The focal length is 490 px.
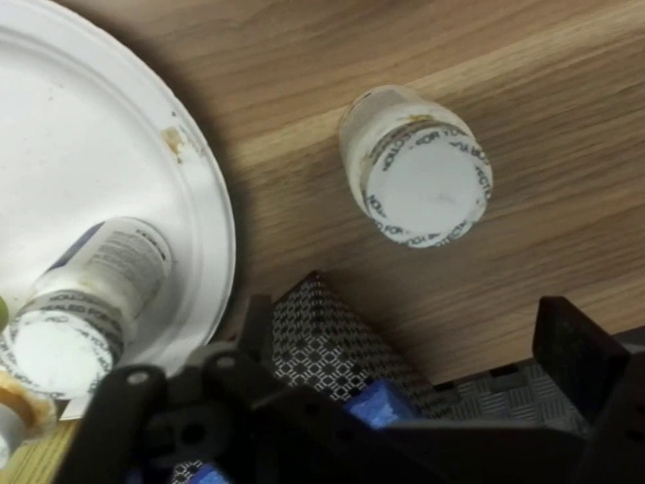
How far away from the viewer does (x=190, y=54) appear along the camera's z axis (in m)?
0.214

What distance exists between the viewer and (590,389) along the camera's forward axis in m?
0.130

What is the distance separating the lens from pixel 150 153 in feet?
0.738

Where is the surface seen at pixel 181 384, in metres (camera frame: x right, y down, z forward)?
(-0.032, 0.033, 0.113)

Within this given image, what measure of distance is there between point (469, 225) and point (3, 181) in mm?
213

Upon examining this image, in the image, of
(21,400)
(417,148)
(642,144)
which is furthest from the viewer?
(642,144)

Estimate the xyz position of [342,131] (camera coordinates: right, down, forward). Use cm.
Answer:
(0.8, -4.8, 21.3)

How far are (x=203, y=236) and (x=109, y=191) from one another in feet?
0.172

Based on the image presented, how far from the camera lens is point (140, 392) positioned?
101mm

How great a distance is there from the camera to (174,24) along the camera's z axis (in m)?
0.209

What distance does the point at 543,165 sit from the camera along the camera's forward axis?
0.240 m

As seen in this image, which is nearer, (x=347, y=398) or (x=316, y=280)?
(x=347, y=398)

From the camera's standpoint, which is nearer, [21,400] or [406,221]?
[406,221]

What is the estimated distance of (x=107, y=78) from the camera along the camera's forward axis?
0.198 metres

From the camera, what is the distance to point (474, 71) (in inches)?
8.72

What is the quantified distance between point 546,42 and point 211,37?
14.5 centimetres

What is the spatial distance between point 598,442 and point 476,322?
0.647 ft

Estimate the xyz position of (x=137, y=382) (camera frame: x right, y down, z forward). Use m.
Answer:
(-0.039, 0.030, 0.104)

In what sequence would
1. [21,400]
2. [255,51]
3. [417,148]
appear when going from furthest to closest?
[255,51] → [21,400] → [417,148]

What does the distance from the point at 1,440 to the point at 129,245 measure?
0.284ft

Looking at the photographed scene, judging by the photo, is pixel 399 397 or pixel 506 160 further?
pixel 506 160

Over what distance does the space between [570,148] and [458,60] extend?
7.0 centimetres

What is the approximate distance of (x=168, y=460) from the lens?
0.110 meters
